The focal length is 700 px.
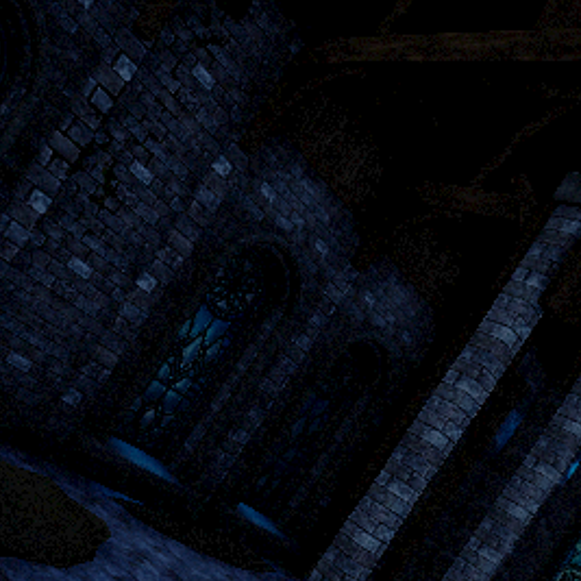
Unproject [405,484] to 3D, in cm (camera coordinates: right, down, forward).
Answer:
(151, 254, 888)

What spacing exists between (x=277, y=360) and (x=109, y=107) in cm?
475

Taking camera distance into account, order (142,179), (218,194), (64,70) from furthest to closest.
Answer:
(218,194) > (142,179) > (64,70)

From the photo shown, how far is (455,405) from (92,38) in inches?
249

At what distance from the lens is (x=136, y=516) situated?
9.69 m

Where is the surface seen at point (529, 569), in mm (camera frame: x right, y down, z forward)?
(5450, 6283, 15051)

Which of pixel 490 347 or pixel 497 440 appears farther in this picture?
pixel 497 440

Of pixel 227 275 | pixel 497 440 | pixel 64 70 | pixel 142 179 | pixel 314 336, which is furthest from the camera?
pixel 497 440

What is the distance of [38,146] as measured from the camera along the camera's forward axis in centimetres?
890

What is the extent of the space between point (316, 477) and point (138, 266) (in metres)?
5.68

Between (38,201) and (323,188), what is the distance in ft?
15.0

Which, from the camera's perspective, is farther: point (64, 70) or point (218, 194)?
point (218, 194)

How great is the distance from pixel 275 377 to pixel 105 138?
4693 mm

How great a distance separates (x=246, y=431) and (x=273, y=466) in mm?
1588

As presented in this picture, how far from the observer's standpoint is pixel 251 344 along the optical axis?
11.6 meters

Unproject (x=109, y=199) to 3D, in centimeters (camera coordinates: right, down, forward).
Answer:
(-239, -113, 958)

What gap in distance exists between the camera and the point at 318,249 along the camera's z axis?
11936 mm

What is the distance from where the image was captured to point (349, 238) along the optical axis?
12.3m

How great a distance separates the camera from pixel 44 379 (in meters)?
9.49

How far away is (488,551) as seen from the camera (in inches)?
423

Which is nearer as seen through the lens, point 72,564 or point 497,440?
point 72,564

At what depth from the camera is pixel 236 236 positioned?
35.6 ft

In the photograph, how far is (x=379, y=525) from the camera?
875 cm
